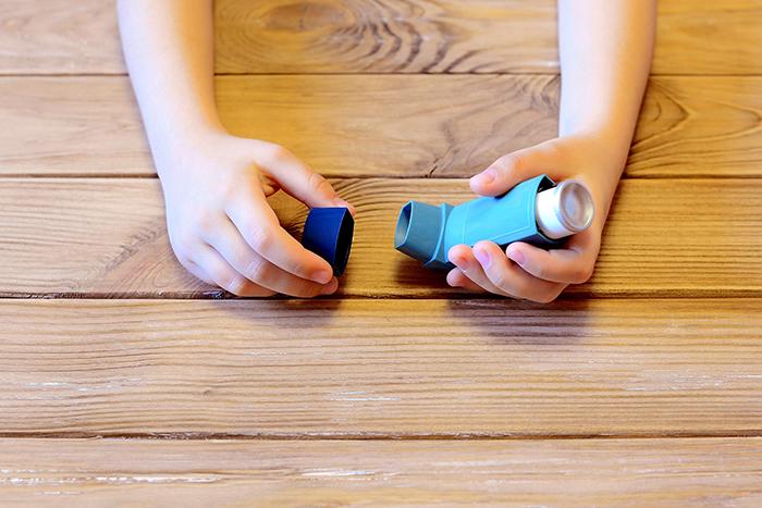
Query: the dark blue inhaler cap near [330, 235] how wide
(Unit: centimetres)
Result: Maybe 3.0cm.
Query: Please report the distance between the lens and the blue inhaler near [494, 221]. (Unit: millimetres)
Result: Approximately 467mm.
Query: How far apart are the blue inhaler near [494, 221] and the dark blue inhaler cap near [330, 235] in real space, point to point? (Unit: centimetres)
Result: Around 7.1cm.
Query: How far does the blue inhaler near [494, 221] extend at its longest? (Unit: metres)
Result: Estimated 0.083m.
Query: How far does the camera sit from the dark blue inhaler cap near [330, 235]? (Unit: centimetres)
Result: Its depth is about 48.4cm.
